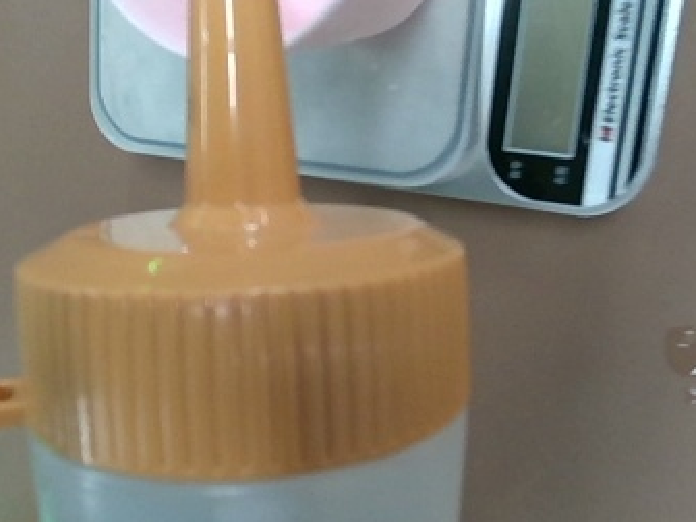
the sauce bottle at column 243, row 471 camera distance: 2.6 inches
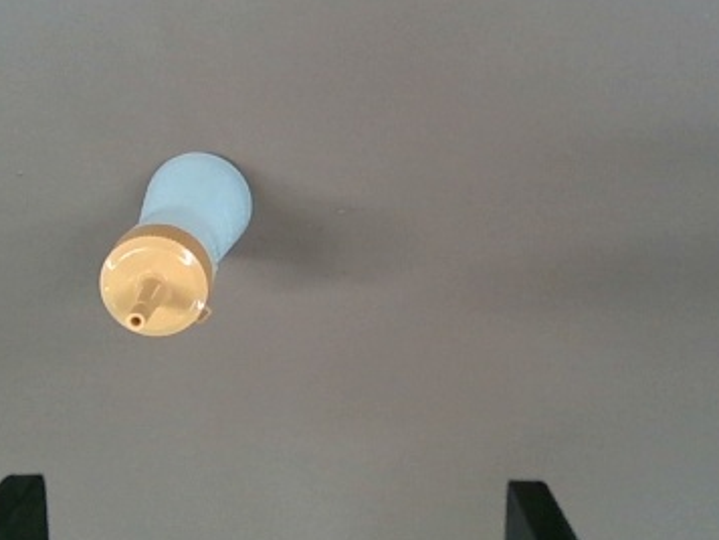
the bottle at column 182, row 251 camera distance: 14.5 inches
